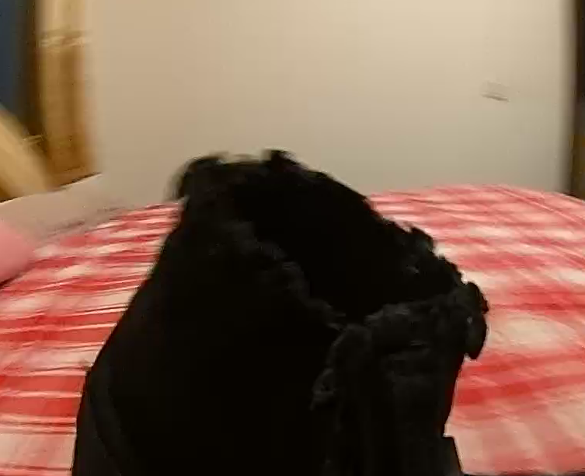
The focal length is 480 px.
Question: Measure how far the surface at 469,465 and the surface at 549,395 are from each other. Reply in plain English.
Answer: It's about 4.5 inches.

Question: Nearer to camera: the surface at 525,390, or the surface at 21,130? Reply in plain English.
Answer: It looks like the surface at 525,390 is nearer.

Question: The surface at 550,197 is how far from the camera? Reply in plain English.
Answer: The depth is 52.4 inches.

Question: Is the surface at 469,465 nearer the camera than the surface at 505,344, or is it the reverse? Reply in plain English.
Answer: The surface at 469,465.

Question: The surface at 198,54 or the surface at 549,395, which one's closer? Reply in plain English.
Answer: Looks like the surface at 549,395.

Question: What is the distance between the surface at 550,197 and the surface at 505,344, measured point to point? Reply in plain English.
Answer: Looks like 43.6 inches.

